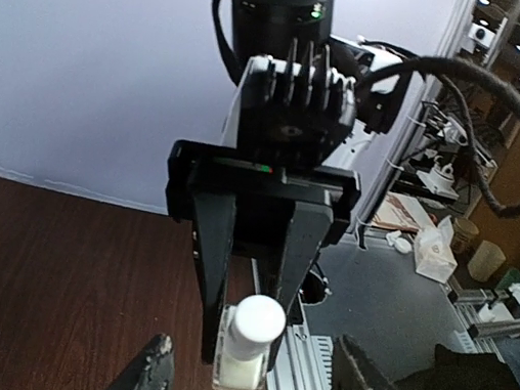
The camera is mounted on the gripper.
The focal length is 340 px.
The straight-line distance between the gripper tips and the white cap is 9 mm.
